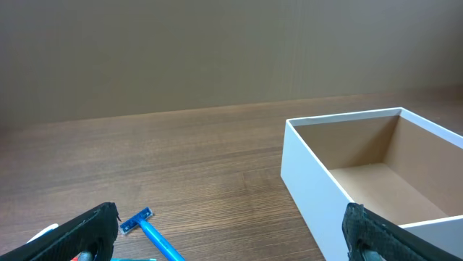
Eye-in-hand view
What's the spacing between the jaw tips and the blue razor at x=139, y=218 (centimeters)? Close to 24.5 centimeters.
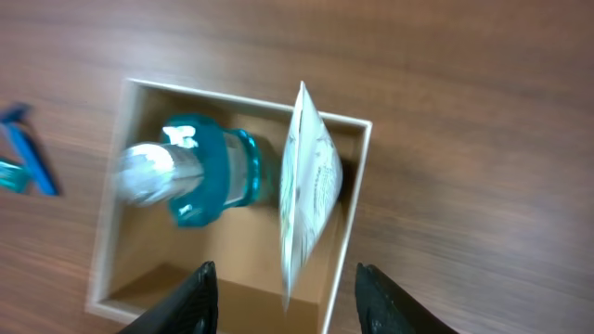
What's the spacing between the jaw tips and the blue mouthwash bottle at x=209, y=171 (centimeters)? Close to 11.4 centimeters.
